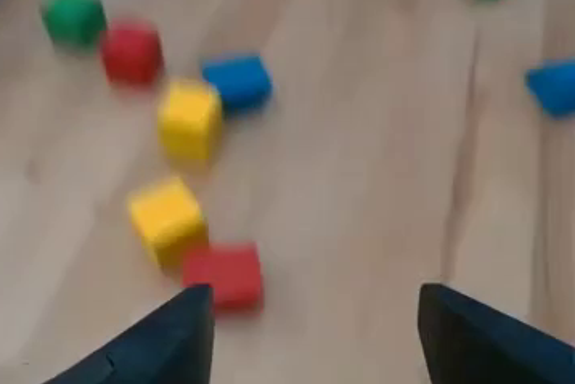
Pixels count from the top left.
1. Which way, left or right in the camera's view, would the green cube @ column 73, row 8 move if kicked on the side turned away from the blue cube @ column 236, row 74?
Right
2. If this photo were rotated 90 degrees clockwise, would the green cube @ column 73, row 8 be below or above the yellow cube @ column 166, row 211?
Above
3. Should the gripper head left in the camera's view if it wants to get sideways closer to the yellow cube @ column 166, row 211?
Yes
